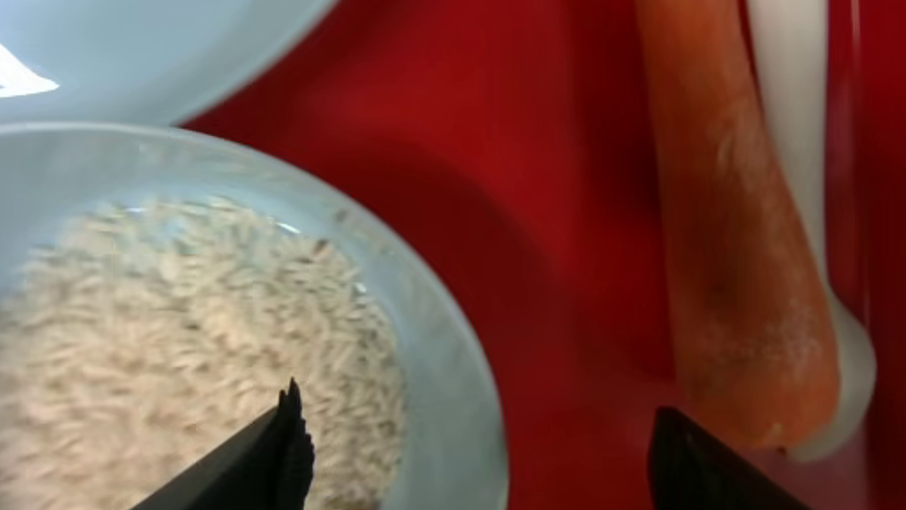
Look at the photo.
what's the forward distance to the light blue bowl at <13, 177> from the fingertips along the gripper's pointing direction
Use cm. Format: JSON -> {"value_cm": 2.6}
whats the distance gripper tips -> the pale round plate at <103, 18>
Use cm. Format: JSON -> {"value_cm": 10.2}
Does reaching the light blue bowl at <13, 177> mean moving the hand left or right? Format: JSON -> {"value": "left"}
